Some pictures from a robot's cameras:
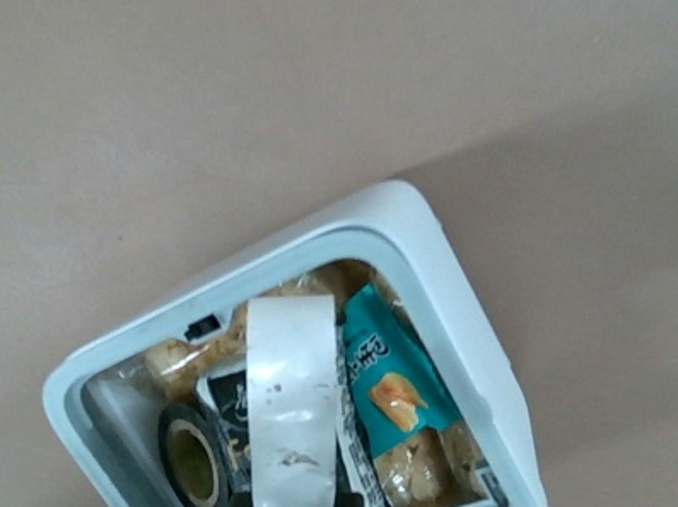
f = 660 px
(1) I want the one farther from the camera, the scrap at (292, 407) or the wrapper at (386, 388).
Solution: the wrapper
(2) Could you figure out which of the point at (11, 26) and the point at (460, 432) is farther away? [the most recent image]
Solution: the point at (11, 26)
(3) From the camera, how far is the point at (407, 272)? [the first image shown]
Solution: 20.2 cm
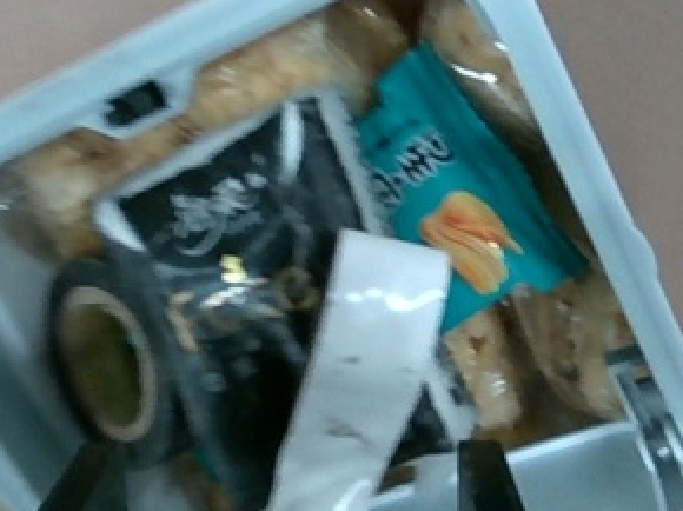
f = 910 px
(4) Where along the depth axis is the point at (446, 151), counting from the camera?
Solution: 19.0 cm
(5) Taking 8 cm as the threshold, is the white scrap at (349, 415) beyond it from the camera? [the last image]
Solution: yes
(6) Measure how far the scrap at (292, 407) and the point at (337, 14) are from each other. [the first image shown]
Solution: 21.3 cm
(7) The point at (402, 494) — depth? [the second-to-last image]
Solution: 27.0 cm
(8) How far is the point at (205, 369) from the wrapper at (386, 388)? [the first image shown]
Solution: 7.1 cm
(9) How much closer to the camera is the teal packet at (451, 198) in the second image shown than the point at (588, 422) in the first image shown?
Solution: 14.3 cm
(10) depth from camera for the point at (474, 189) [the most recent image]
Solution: 19.0 cm
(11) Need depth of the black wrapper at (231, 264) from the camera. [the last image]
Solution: 19.5 cm
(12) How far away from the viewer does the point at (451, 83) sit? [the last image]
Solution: 18.9 cm
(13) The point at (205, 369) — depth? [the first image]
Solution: 25.3 cm
